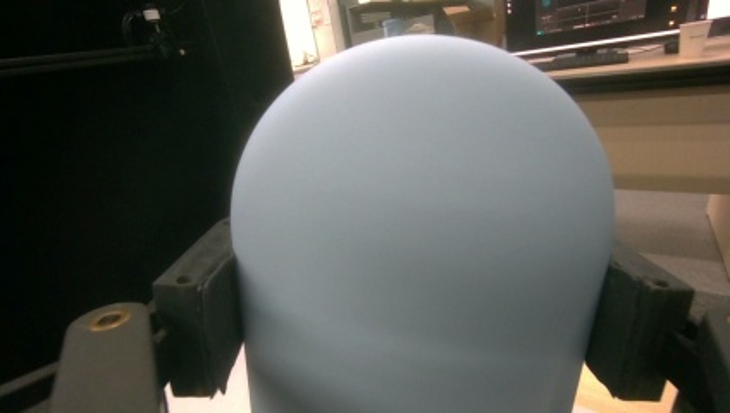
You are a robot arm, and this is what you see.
[request] Determine whether the point at 278,372 is positioned farther from the camera than the point at 23,338. True or false?
[reply] False.
[request] I'd like the distance from the camera to the point at 92,162.
[reply] Estimated at 41.1 in.
[request] camera to the point at 31,219 distance pls
[reply] It's about 37.6 in away.
[request] How much farther off is the point at 723,231 than the point at 689,372?
[reply] By about 56.0 in.
